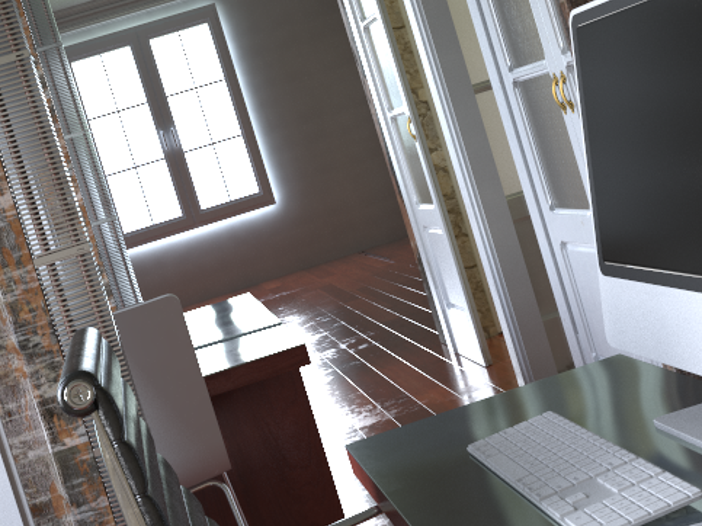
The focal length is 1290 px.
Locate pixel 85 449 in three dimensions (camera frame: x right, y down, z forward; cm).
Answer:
(-53, 37, 256)

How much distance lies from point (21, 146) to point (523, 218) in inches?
112

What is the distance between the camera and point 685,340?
139 cm

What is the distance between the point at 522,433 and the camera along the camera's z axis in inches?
62.2

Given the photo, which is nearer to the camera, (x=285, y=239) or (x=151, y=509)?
(x=151, y=509)

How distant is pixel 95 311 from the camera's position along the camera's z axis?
2526 mm

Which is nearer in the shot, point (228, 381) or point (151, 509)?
point (151, 509)

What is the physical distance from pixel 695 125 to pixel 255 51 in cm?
1116

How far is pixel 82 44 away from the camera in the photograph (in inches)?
466

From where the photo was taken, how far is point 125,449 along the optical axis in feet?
3.74

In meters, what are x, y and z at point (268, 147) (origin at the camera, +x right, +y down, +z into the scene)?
(-0.80, -1.11, 12.28)

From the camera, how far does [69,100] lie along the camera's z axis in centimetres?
557

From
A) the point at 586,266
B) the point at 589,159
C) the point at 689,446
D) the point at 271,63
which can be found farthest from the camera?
the point at 271,63

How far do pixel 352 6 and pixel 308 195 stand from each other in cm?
644

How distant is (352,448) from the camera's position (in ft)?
5.90

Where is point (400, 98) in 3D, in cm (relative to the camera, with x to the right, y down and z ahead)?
(22, -73, 566)

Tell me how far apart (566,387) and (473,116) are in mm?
3193

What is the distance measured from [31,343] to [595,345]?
82.6 inches

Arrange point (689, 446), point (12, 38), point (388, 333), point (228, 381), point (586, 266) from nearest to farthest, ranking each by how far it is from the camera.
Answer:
point (689, 446)
point (12, 38)
point (228, 381)
point (586, 266)
point (388, 333)

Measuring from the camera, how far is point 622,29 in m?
1.44

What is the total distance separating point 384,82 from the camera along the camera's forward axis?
19.3ft

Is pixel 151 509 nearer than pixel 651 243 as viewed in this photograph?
Yes

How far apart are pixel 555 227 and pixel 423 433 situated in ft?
7.78
